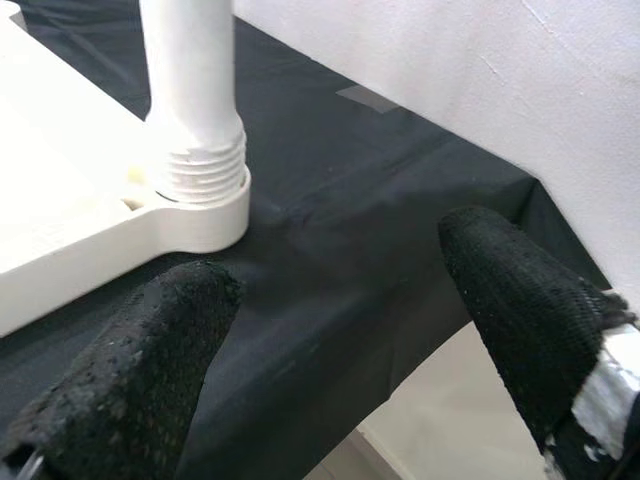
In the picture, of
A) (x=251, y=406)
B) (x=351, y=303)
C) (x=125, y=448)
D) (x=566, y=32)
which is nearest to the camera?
(x=125, y=448)

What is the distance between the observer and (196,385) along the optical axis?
3.12 inches

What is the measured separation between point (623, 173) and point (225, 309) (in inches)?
11.97

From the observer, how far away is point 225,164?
198mm

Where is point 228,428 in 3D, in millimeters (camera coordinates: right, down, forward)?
(-39, 76, 166)

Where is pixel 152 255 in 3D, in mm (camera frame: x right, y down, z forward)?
(-87, 7, 207)

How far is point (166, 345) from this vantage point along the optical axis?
0.07m

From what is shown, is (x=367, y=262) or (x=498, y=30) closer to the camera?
(x=367, y=262)

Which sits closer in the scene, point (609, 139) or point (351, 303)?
point (351, 303)

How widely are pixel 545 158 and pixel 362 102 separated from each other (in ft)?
0.54

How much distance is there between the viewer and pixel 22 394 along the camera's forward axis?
153mm

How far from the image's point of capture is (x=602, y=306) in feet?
0.20

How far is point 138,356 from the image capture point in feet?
0.20

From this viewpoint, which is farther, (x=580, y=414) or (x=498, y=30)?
(x=498, y=30)

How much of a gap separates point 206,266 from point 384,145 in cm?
26.5

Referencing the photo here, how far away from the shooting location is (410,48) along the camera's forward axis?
35.8 cm

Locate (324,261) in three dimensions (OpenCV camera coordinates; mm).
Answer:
(0, 12, 236)

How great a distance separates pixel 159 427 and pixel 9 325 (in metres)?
0.15

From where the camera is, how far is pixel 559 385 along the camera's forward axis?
0.06 m

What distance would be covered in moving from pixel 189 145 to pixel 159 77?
0.03m

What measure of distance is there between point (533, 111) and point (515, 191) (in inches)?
2.41

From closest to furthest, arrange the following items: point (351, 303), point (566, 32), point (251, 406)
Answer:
point (251, 406) < point (351, 303) < point (566, 32)

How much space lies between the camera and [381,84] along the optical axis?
1.281 feet
